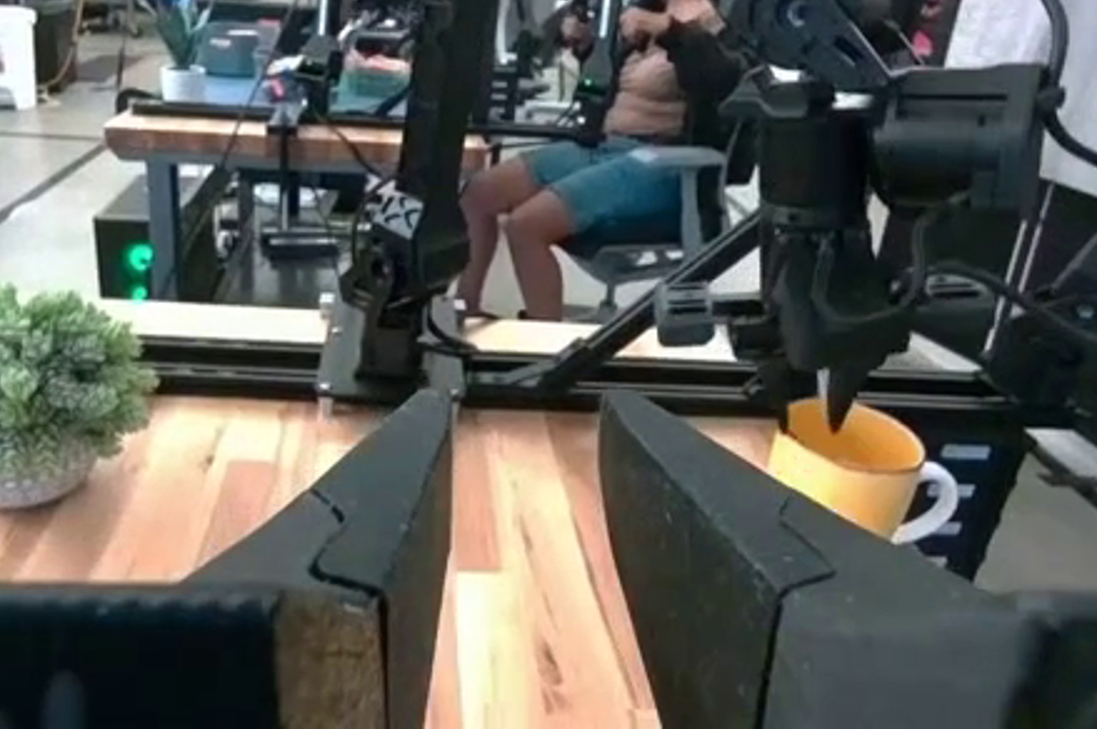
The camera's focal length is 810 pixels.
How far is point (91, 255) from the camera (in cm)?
333.2
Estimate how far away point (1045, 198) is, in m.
2.540
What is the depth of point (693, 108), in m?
1.886
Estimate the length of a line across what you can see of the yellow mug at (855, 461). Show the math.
Actual span ≈ 12.6 cm
Opposite edges: (788, 427), (953, 510)
Apparent span = √((953 − 788)² + (510 − 427)²) = 185 px
